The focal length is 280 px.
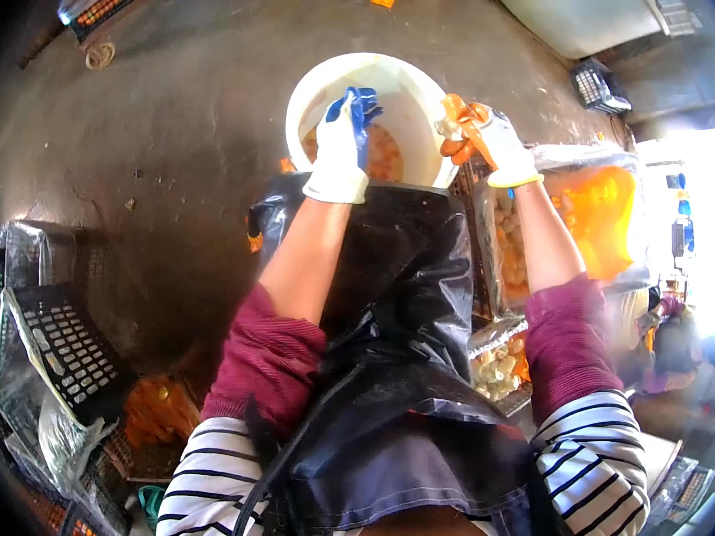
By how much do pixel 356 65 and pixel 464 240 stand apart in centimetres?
38.9

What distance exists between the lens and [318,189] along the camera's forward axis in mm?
278

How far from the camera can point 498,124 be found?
276 millimetres

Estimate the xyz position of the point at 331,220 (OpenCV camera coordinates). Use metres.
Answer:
(-0.027, -0.050, 0.287)

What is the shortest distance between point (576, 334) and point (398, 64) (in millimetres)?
529

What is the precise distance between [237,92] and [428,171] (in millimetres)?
620

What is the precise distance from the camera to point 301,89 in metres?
0.39

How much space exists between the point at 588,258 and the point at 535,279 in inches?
21.14

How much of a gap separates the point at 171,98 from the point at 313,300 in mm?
882

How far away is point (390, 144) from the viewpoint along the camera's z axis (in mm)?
702

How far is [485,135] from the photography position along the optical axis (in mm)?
289

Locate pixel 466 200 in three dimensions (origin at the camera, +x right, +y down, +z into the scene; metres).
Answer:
(0.263, -0.165, 0.618)

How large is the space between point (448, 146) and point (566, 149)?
391mm

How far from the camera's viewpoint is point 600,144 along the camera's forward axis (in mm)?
1110

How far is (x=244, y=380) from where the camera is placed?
198 millimetres

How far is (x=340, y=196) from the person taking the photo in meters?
0.28

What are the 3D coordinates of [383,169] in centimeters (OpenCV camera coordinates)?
(6.7, -26.6, 70.6)

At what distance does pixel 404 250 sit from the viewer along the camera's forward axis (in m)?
0.34
